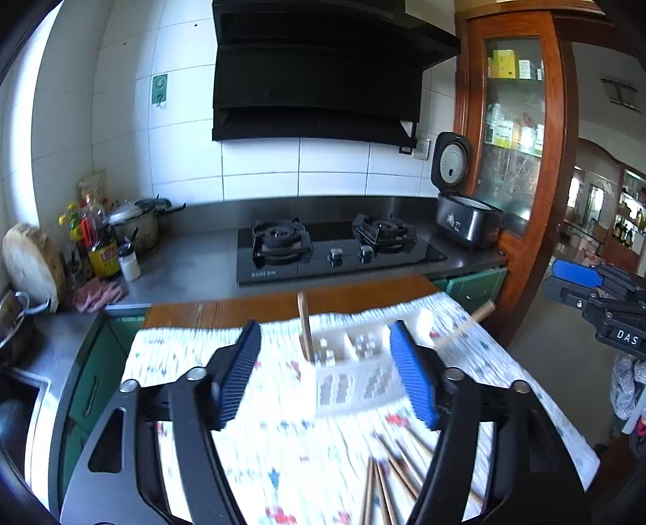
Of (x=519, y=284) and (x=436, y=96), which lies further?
(x=436, y=96)

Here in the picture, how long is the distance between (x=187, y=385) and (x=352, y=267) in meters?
0.729

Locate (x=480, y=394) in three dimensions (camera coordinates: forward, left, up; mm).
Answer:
(61, -50, -43)

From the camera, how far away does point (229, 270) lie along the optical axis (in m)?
0.717

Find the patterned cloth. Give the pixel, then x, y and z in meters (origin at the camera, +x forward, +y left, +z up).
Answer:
(182,364), at (0.383, 0.270, -0.193)

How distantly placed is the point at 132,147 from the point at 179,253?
0.538m

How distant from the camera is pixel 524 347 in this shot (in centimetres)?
111.3

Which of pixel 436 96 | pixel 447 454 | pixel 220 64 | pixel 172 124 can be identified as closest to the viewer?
pixel 447 454

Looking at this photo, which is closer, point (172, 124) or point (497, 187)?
point (172, 124)

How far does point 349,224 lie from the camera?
44.47 inches

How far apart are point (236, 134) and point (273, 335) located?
754 millimetres

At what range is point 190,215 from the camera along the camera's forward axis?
936 mm

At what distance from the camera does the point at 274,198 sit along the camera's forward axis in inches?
40.52

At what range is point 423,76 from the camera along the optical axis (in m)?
0.935

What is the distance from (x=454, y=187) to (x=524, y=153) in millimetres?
426

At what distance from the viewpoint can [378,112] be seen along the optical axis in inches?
35.62

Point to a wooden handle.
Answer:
(464,327)

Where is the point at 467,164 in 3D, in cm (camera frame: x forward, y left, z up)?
(106.3, -72.6, 49.6)

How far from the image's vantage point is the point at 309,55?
0.709 metres
